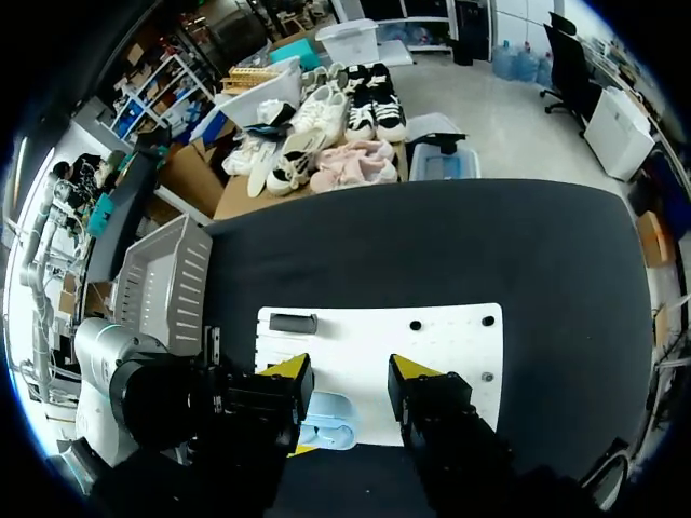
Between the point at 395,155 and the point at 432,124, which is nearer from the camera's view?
the point at 395,155

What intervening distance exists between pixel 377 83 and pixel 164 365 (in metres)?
1.00

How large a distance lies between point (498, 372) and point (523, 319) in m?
0.07

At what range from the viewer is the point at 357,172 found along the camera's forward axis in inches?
20.57

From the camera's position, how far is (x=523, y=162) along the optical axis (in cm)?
101.0

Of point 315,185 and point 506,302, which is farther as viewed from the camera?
point 315,185

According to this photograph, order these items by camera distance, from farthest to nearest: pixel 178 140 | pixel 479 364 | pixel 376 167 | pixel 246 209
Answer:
pixel 178 140, pixel 246 209, pixel 376 167, pixel 479 364

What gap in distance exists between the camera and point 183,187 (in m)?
1.13

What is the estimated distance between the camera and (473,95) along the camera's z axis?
128.9 cm

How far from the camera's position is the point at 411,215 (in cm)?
27.9

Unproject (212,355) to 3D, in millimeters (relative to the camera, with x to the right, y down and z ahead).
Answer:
(-221, 135, 298)

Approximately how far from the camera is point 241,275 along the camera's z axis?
0.33 m

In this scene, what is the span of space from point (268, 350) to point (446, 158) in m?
1.05

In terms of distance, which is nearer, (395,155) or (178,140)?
(395,155)

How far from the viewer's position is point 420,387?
0.08 metres

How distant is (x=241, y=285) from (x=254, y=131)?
28.70 inches

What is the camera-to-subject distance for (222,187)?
47.96 inches

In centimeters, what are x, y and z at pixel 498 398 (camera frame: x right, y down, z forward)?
(15.9, 13.8, 17.9)

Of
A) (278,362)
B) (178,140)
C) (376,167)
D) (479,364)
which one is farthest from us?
(178,140)

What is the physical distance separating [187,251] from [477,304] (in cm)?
42.0

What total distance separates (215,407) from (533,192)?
17.77 inches

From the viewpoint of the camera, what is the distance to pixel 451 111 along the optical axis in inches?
50.14

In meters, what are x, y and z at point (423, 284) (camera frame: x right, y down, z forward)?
(0.083, 0.015, 0.249)
